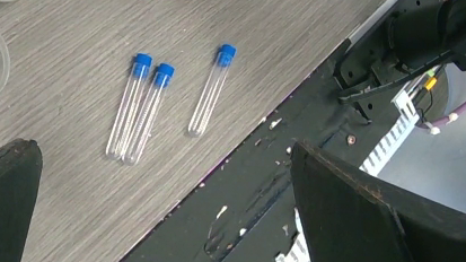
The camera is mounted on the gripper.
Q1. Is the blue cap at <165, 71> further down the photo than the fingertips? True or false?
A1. False

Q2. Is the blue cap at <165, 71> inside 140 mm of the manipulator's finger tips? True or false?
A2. False

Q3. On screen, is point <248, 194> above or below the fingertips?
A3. Below

